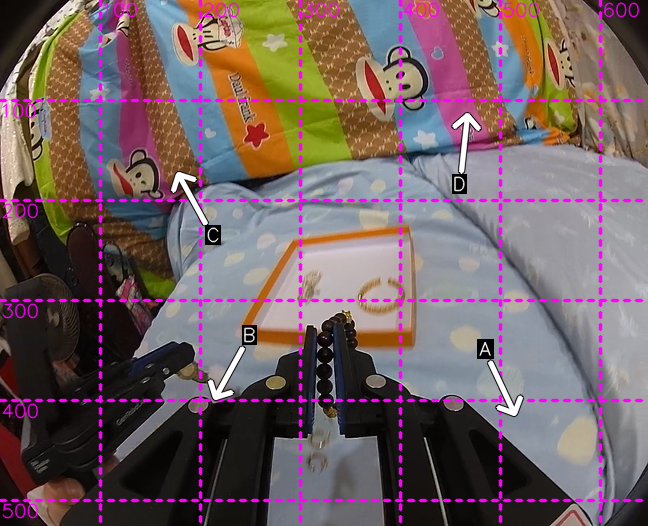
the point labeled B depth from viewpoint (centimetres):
25.6
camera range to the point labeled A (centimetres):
14.4
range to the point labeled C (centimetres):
59.8
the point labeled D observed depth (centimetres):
51.8
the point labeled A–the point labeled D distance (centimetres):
71.2
